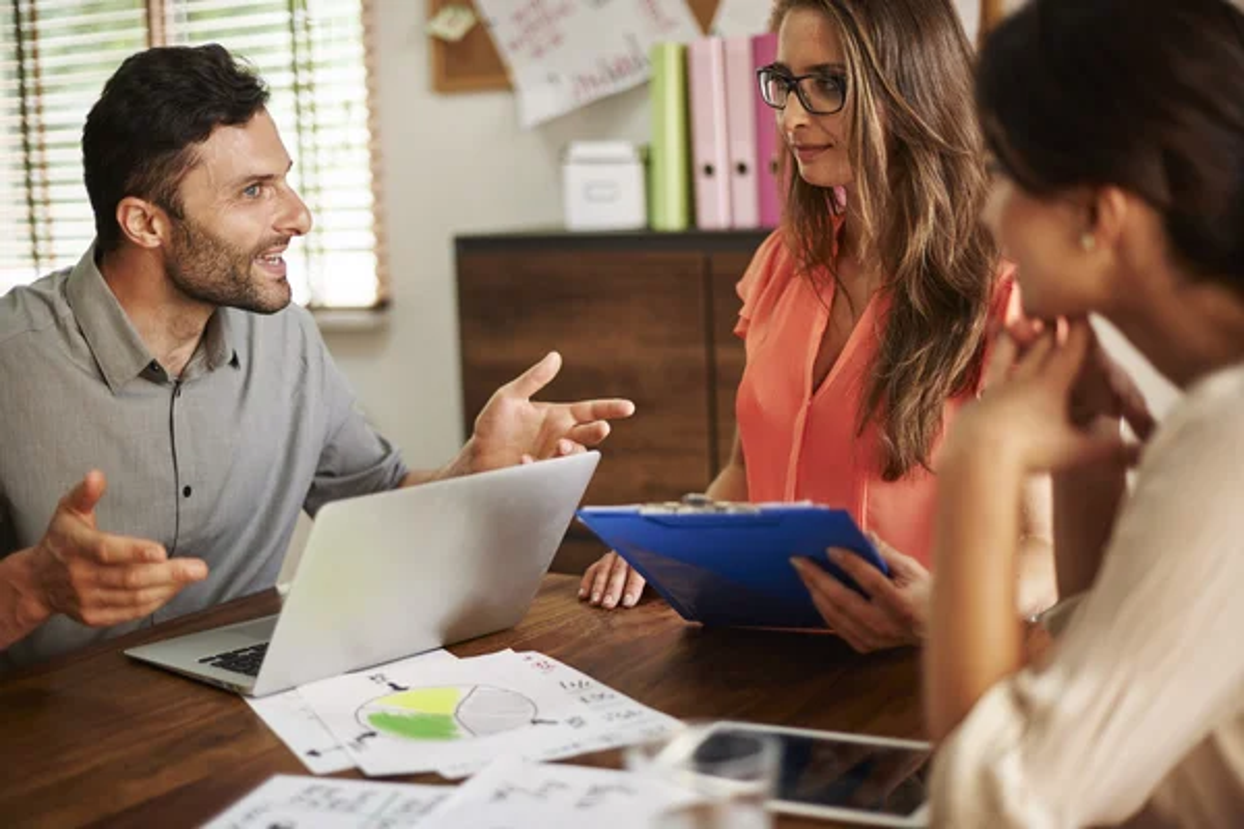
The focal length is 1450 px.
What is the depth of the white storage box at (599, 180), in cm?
321.7
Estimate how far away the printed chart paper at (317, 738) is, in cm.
125.0
